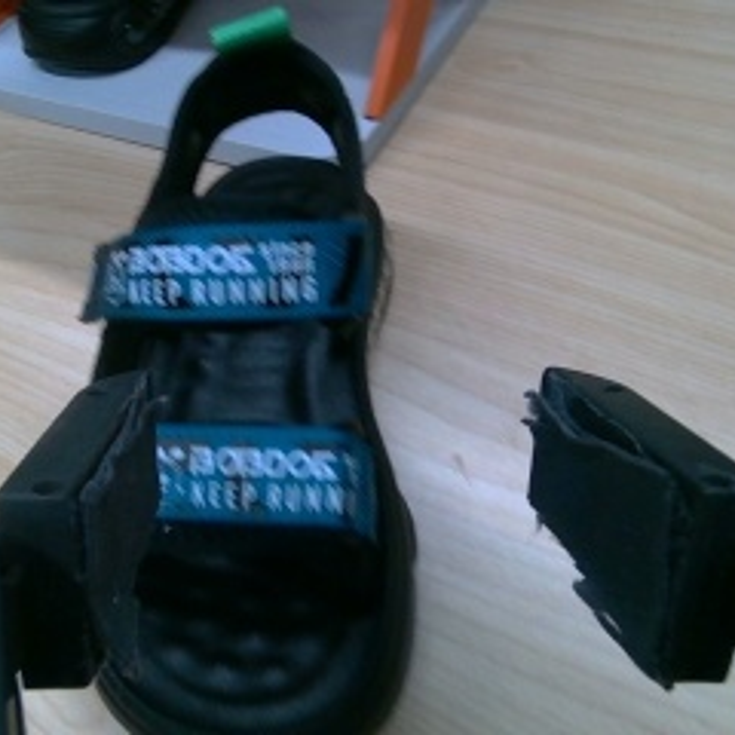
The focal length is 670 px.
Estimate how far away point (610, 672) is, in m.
0.158
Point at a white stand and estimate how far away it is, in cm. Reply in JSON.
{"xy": [117, 105], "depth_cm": 30.6}
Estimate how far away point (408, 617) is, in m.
0.152
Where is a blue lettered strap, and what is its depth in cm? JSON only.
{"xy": [252, 271], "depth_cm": 13.2}
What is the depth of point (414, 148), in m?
0.278
